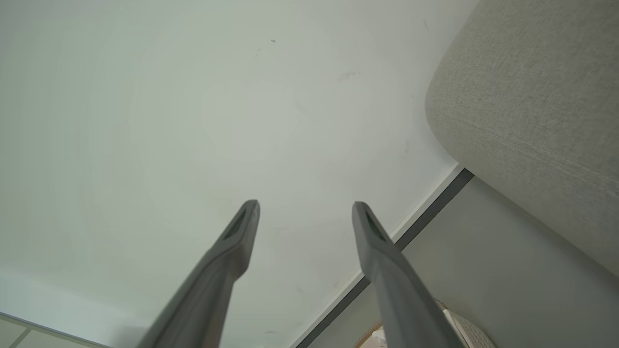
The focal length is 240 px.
depth of the spot at pixel (463,274) Somewhere near 53.9 centimeters.
Distance of the spot at pixel (509,193) from the lens? 27.9 centimeters, roughly.
Roughly how far is the spot at pixel (424,96) from the spot at pixel (509,193) in the actual scene? approx 32.8 centimeters
What's the depth of the spot at pixel (286,184) in this frame? I'd estimate 61.9 centimeters.
Distance of the spot at pixel (253,71) from the lens? Around 48.8 centimeters.
From this vantage point, how far off is the spot at pixel (206,173)? It's about 59.6 centimeters away.
